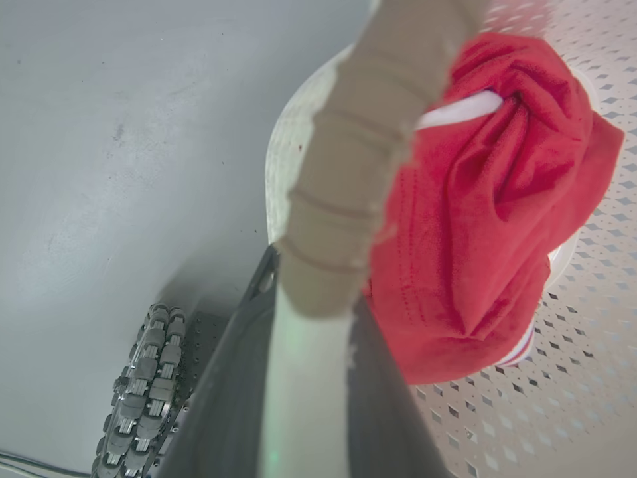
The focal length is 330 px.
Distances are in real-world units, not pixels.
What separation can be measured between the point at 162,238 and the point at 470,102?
37.7 cm

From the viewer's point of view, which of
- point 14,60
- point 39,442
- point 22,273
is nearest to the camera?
point 14,60

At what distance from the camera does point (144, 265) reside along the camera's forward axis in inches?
16.11

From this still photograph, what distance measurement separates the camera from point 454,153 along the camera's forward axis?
0.135 meters

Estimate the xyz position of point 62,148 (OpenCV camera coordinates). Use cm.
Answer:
(-27.6, -9.8, 33.6)

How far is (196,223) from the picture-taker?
406 mm

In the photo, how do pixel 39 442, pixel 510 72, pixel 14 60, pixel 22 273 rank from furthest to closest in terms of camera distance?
pixel 39 442
pixel 22 273
pixel 14 60
pixel 510 72

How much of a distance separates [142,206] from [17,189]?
0.427 feet

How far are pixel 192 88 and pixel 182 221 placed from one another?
156 millimetres

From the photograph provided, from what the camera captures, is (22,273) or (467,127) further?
(22,273)

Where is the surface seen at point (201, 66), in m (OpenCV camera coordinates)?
(-0.126, -0.186, 0.339)

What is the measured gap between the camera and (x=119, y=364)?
1.490 feet

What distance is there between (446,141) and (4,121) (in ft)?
1.394

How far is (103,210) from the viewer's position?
37.1 cm

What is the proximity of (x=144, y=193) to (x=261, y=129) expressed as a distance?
0.157 metres

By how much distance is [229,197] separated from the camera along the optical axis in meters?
0.404

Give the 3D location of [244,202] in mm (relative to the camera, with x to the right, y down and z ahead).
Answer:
(-93, -47, 409)

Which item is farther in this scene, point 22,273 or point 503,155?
point 22,273

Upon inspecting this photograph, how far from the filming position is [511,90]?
12.9cm

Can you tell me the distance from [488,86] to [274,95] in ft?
0.922

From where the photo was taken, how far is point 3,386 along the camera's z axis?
0.427 metres

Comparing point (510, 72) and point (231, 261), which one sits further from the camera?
point (231, 261)

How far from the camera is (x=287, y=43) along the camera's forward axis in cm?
34.5
